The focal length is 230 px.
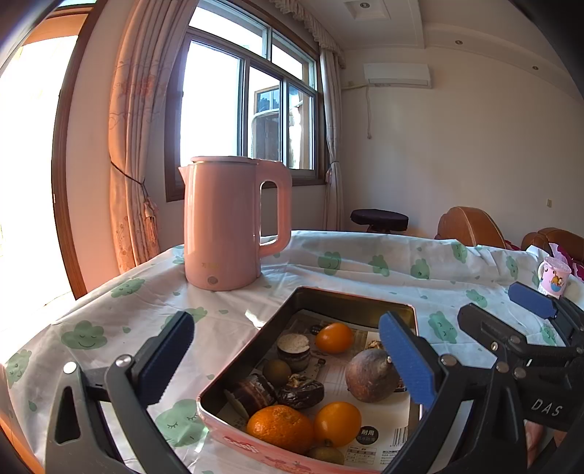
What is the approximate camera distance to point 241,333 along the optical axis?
0.254 m

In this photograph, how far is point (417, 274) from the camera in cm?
38.9

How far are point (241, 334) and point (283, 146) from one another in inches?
71.47

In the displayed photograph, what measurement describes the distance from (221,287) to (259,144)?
151.6 centimetres

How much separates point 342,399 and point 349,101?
2.914 meters

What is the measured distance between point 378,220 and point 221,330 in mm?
1983

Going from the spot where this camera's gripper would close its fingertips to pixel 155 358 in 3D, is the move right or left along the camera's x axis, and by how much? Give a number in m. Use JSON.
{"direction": "left", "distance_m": 0.049}

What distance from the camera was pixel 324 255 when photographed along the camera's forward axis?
1.396ft

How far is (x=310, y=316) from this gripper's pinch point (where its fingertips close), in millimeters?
161

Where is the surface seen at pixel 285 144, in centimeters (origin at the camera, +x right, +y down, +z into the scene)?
(0.4, -90.7, 177.1)

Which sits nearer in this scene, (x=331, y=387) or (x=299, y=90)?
(x=331, y=387)

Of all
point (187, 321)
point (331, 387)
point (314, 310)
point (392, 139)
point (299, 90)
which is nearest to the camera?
point (187, 321)

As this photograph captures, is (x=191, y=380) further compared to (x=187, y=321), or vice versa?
(x=191, y=380)

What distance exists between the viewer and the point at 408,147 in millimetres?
2035

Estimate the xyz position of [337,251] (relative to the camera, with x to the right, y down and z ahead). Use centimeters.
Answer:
(10.4, 0.4, 43.5)

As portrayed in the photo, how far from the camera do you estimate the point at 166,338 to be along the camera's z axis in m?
0.078

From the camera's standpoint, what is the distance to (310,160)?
2.217 m

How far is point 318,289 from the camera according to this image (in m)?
0.275

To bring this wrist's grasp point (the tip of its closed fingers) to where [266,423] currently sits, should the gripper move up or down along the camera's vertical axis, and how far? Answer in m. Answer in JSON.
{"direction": "down", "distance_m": 0.075}

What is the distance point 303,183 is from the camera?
6.565 ft

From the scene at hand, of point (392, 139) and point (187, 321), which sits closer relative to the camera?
point (187, 321)

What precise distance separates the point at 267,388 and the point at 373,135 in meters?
2.714

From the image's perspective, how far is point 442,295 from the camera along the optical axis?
0.320 meters

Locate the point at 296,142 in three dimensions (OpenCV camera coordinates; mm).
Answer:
(105, -1031, 1962)

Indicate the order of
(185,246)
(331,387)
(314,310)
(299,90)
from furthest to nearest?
(299,90)
(185,246)
(314,310)
(331,387)

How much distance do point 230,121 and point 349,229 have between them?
70.02 inches

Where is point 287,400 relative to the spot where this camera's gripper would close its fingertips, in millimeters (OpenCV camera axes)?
(2, 78, 10)
